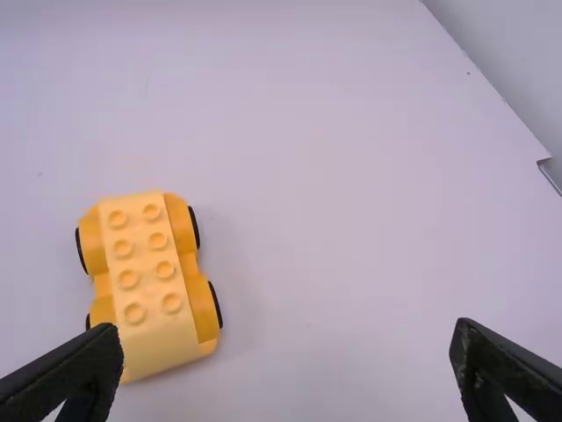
[INFO] the studded yellow block near (137, 239) ahead of fingertips along the gripper's axis: 7.3 cm
[INFO] L/R offset from the fingertips to the studded yellow block near (137, 239): 7.1 cm left
